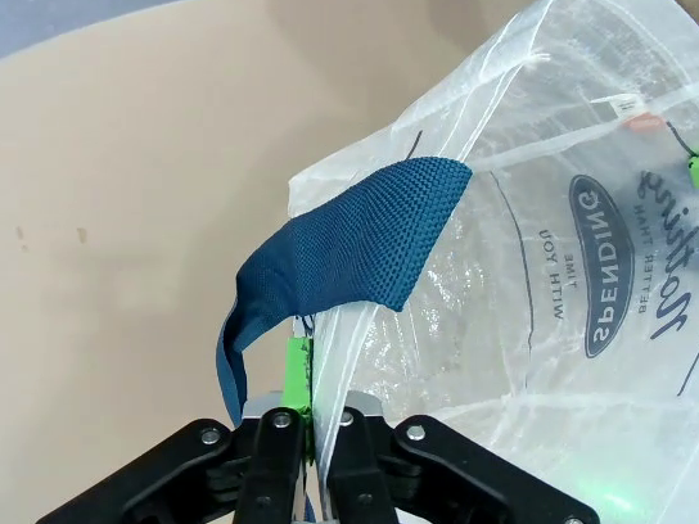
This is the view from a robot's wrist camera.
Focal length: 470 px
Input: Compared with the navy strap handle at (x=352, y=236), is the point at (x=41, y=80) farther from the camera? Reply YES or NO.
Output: YES
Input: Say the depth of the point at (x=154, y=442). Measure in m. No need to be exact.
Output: About 0.36 m from the camera.
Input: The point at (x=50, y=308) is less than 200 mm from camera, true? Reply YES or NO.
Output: NO
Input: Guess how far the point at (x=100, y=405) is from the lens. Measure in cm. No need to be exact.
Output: The depth is 34 cm.
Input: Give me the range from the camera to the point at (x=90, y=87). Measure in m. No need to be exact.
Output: Roughly 0.37 m.
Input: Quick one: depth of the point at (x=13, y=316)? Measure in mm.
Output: Close to 325 mm.
